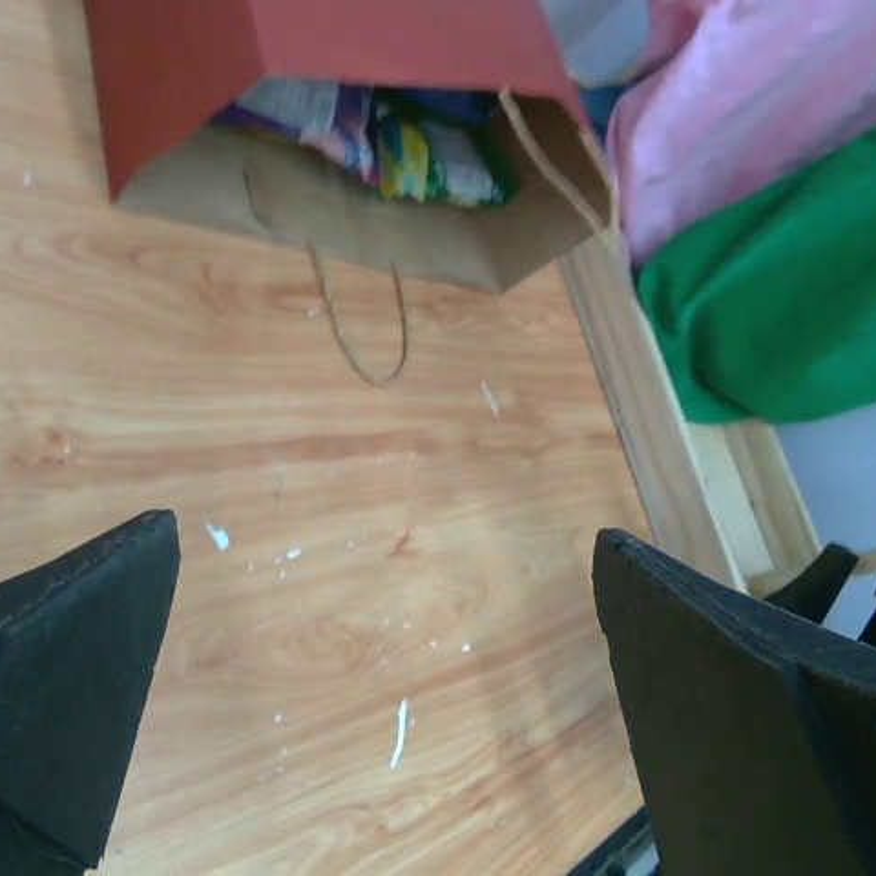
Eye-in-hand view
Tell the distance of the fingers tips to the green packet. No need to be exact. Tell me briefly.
Roughly 44 centimeters.
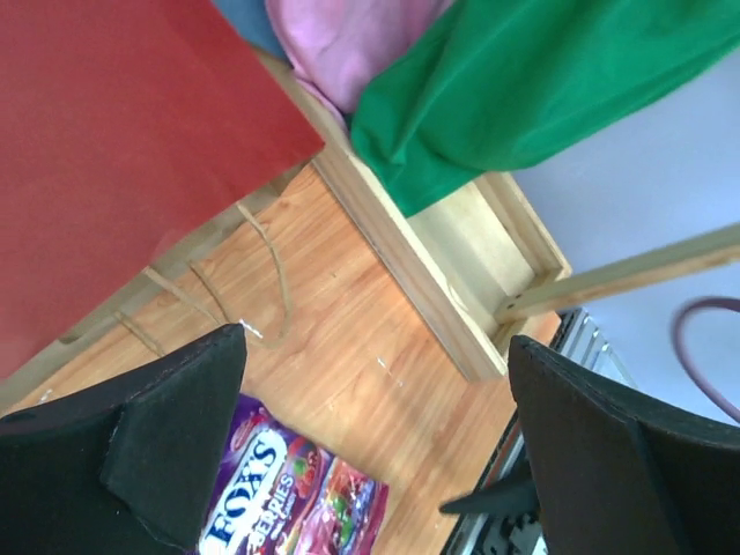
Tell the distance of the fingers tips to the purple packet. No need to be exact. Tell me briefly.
Roughly 27 centimeters.
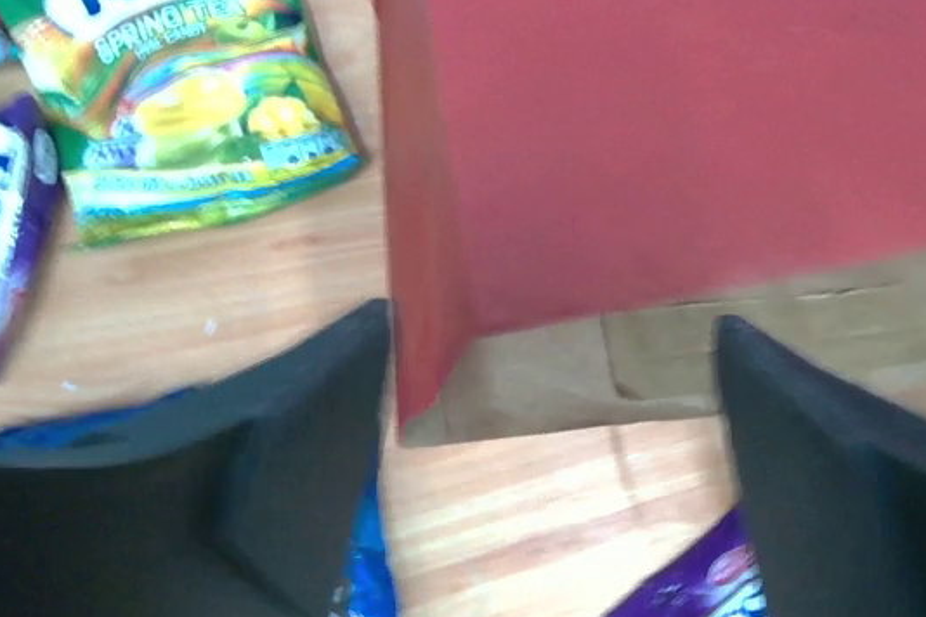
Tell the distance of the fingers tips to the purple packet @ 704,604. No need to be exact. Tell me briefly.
Roughly 25 centimeters.
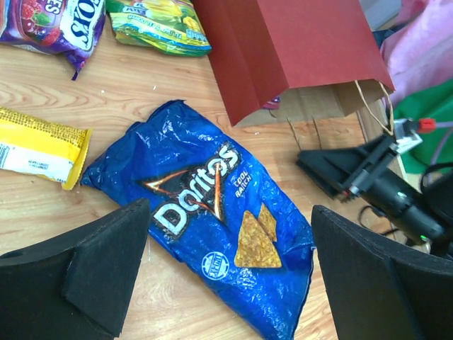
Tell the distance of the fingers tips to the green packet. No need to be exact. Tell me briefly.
Roughly 29 centimeters.
